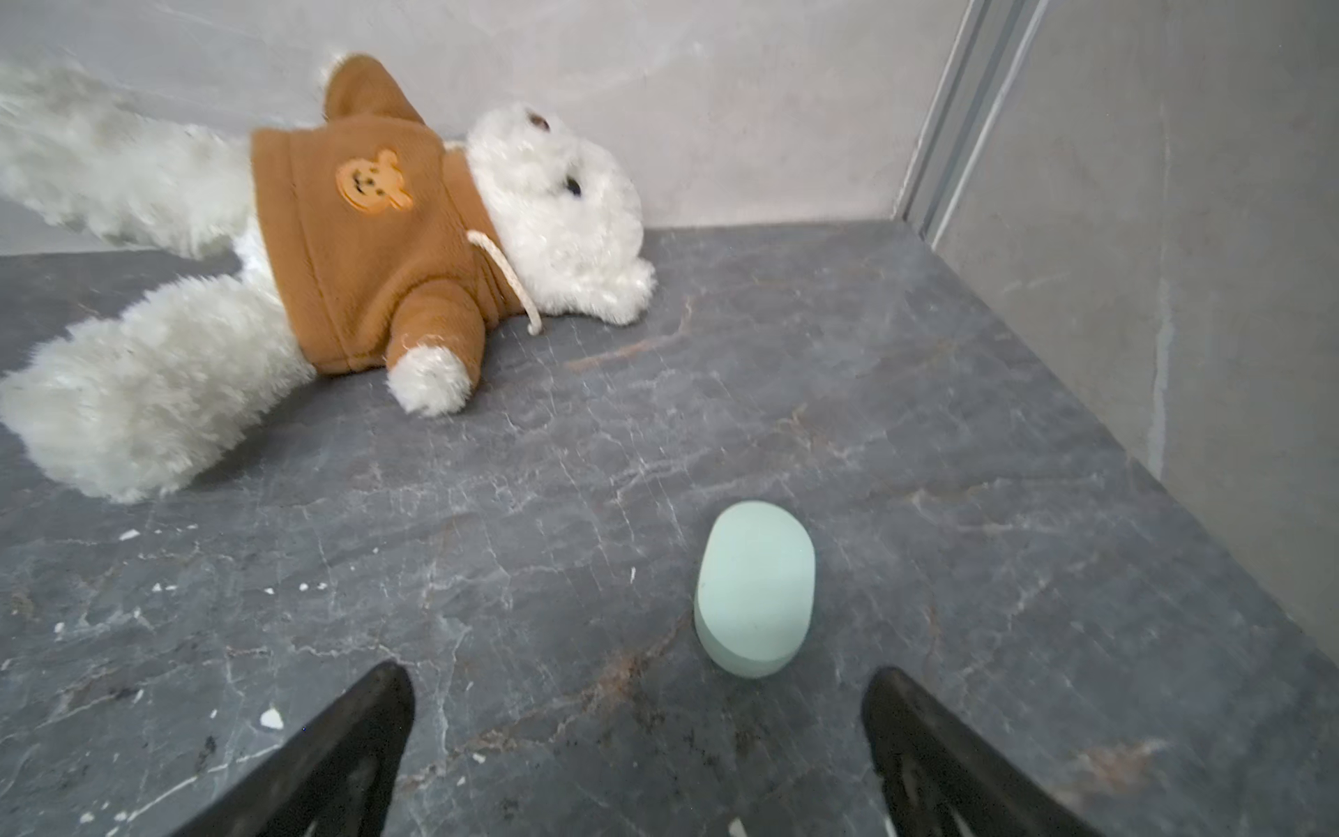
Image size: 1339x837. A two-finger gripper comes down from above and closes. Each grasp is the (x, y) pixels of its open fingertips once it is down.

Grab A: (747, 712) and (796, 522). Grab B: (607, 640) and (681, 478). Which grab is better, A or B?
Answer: A

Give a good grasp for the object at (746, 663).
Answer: [[674, 567], [831, 622]]

